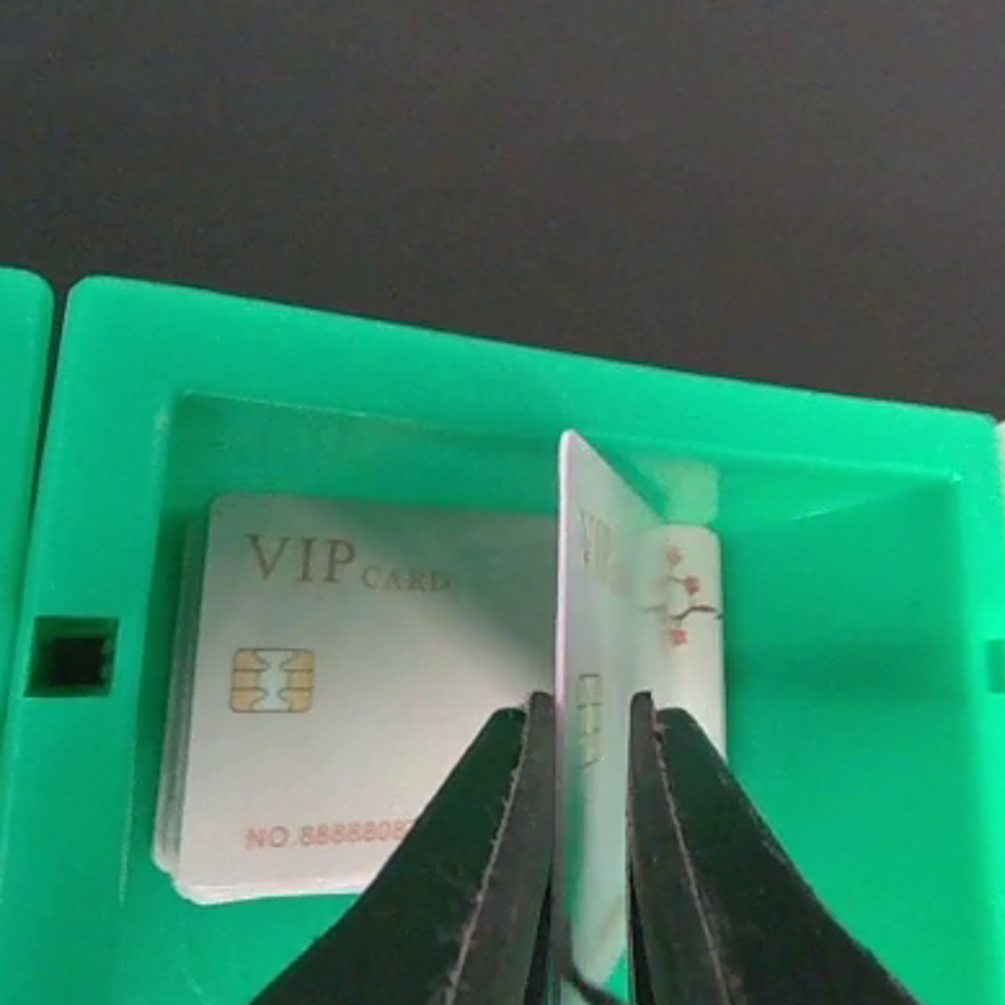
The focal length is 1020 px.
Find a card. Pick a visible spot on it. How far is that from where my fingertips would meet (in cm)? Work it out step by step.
Where the fingertips would meet: at (592, 762), depth ≈ 9.6 cm
Card: at (362, 636), depth ≈ 14.9 cm
Forward = object depth − fingertip depth = 14.9 − 9.6 = 5.3 cm
Right of the fingertips ≈ -3.3 cm
Down from the fingertips ≈ 0.0 cm
Total distance = √(forward² + right² + down²) = √(5.3² + (-3.3)² + 0.0²) = 6.2 cm
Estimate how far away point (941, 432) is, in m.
0.139
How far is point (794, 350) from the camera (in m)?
0.234
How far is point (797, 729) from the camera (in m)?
0.163
